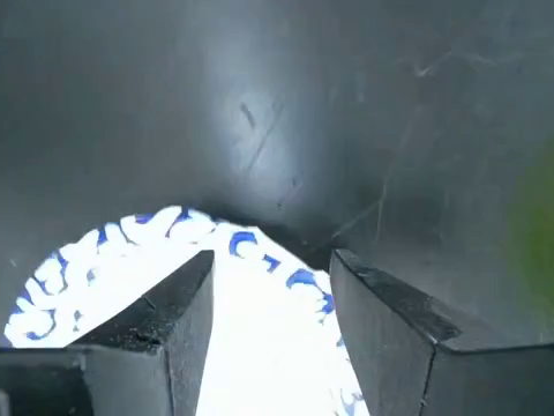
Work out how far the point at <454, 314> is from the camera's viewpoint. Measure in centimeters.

7.1 cm.

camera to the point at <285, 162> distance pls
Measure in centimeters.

18.2 cm.

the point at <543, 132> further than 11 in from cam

No.

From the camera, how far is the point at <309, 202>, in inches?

7.1 in.

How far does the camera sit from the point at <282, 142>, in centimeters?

18.2 cm.

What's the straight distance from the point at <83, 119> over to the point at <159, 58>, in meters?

0.055 m.

